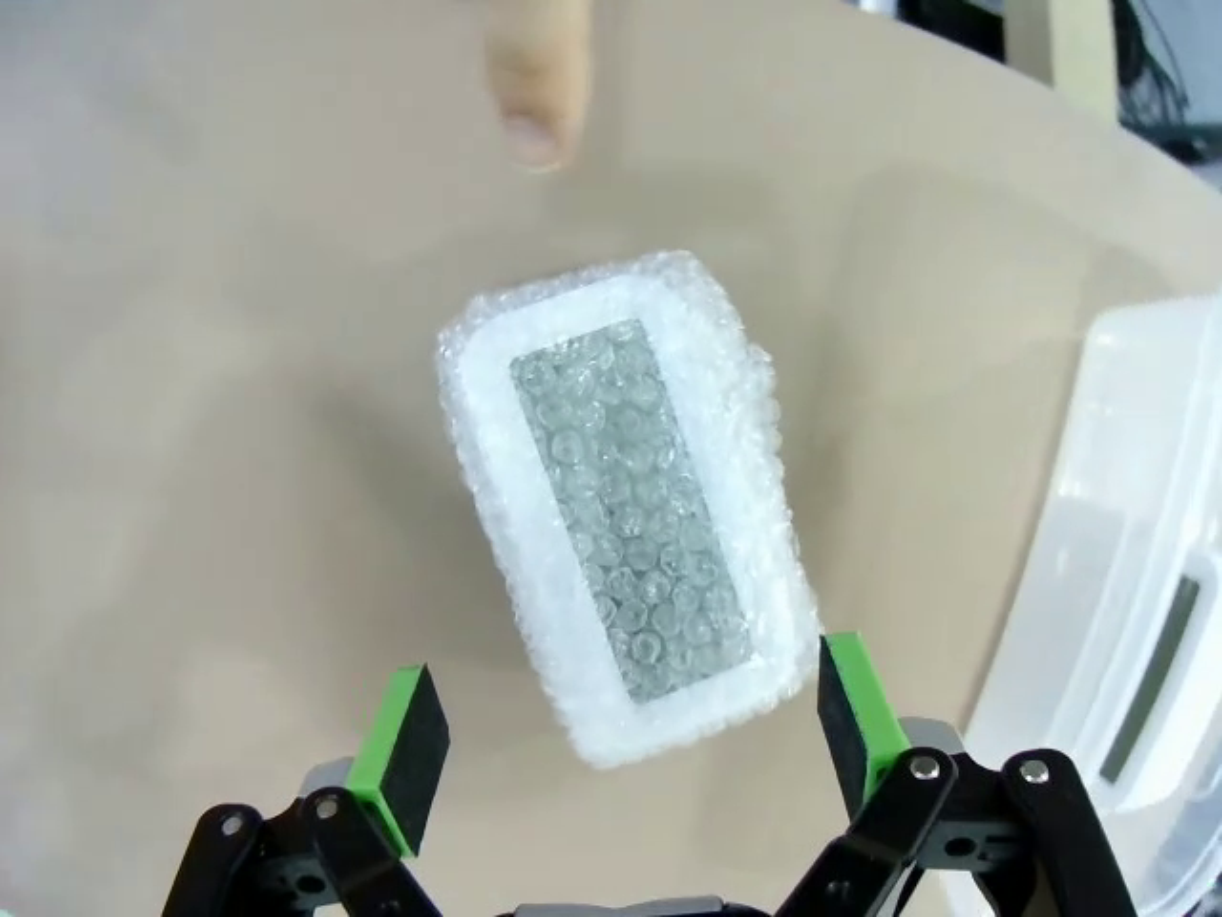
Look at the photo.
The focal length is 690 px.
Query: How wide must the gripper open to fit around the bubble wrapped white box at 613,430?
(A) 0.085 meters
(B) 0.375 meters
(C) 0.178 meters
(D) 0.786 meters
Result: (A) 0.085 meters
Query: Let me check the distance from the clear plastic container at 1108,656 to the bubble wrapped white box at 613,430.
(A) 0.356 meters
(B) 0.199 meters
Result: (B) 0.199 meters
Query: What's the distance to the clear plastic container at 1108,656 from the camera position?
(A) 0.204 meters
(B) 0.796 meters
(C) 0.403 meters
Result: (A) 0.204 meters
